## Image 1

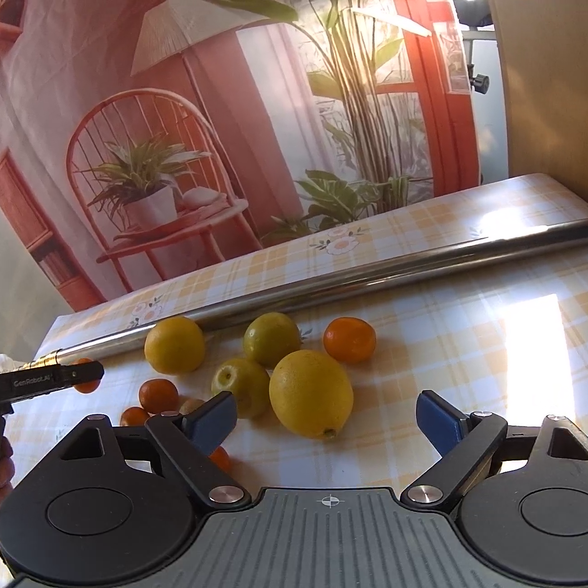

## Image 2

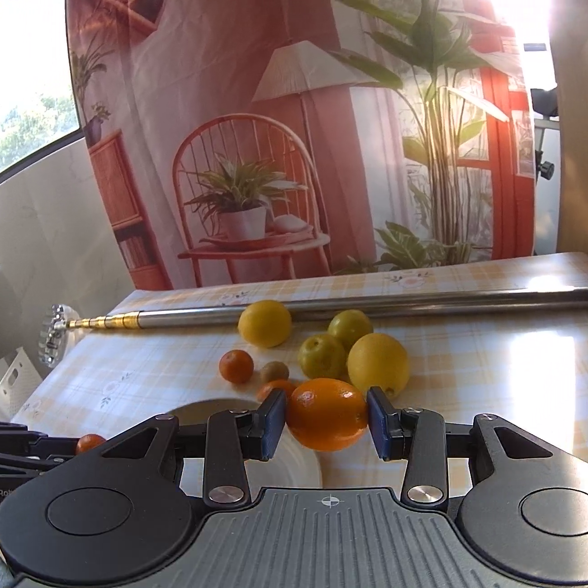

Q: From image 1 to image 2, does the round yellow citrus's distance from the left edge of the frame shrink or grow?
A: Grow
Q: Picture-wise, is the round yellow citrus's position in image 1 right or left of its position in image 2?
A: Left
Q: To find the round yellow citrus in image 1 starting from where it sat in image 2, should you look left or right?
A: Left
